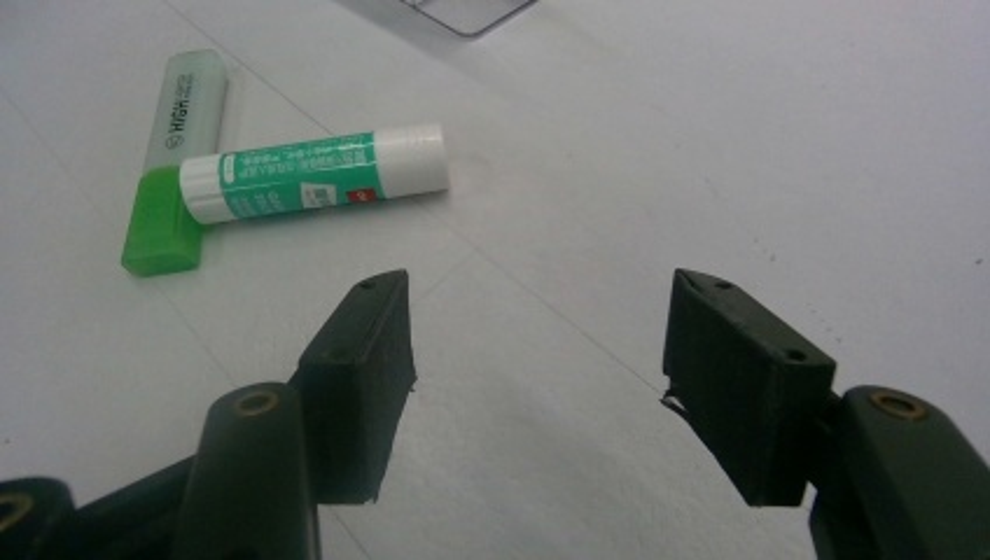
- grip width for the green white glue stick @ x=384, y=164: 24 mm
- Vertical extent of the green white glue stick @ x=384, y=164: 26 mm
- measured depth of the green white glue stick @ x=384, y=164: 184 mm
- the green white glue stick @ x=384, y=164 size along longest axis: 95 mm
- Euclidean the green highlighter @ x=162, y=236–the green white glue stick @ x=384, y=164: 83 mm
